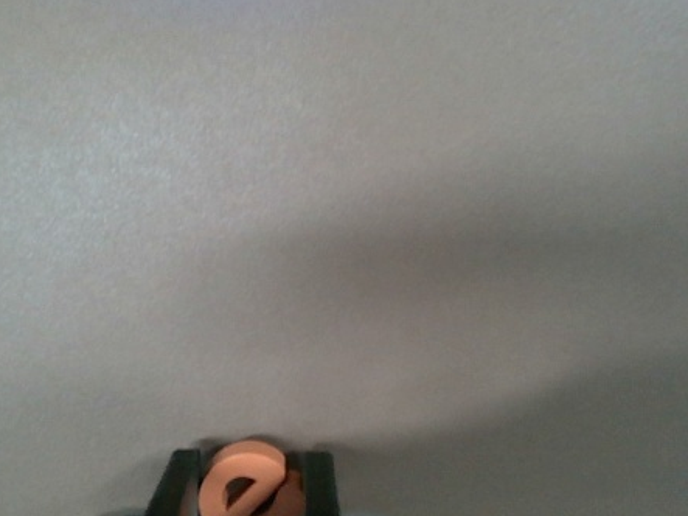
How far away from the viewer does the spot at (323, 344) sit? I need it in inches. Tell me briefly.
The spot at (323, 344) lies at roughly 6.2 inches from the camera.

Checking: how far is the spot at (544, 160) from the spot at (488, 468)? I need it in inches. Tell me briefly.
The estimated distance from the spot at (488, 468) to the spot at (544, 160) is 3.2 inches.

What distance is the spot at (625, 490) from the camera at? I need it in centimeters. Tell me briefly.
The spot at (625, 490) is at a depth of 16.2 centimeters.

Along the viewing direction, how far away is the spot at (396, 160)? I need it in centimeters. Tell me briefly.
The z-distance from the camera to the spot at (396, 160) is 15.4 centimeters.

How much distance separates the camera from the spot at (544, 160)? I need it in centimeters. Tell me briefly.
Measured from the camera, the spot at (544, 160) is 15.5 centimeters away.

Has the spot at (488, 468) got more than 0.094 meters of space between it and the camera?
Yes.

